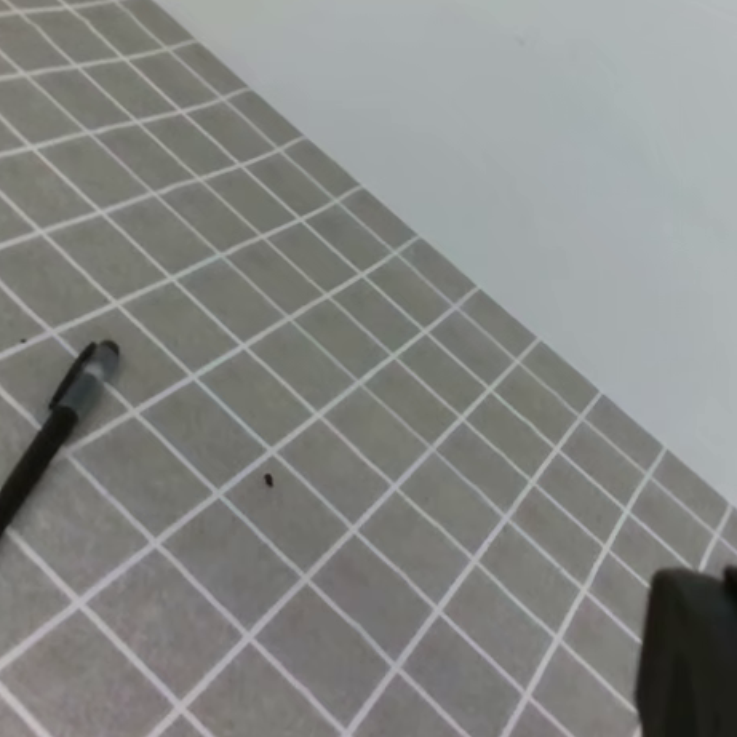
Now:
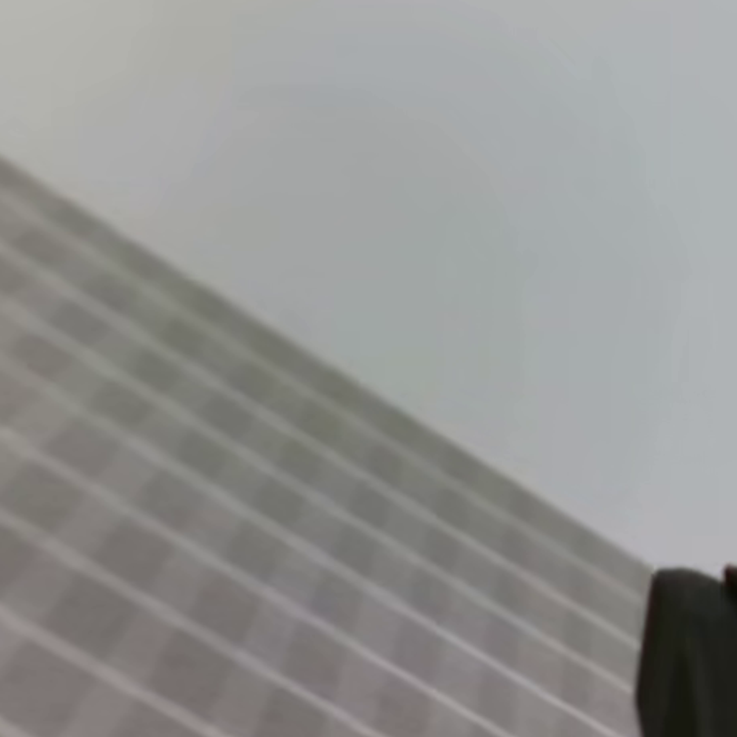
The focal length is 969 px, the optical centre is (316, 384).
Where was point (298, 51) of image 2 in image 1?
[713, 130]
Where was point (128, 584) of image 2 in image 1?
[465, 631]
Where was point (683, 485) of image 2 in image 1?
out of view
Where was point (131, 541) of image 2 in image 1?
[471, 589]
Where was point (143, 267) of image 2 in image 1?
[500, 319]
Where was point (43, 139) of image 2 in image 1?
[430, 186]
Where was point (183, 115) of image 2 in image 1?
[574, 179]
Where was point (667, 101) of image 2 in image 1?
out of view
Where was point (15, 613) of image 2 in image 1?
[366, 635]
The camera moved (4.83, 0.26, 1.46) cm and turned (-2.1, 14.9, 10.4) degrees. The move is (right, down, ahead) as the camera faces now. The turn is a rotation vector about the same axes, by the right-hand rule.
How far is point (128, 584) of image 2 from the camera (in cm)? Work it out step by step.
Match in image 1: (465, 631)
Lens distortion: small
Corrected for the turn = (465, 631) rotated by (2.1, -14.9, -10.4) degrees = (251, 583)
Parallax in x = 251 - 128 = 123 px
Pixels from centre = 251 - 316 = -65 px
Depth = (focal length * move right - pixels from centre * move ahead) / parallax = (969 * 4.83 - (-65) * 1.46) / 123 = (4680.27 - (-94.9)) / 123 = 4775.17 / 123 = 38.8 cm
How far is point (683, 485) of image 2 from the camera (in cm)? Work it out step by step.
Match in image 1: out of view, so can't triangulate
Depth by eye: about 58.0 cm
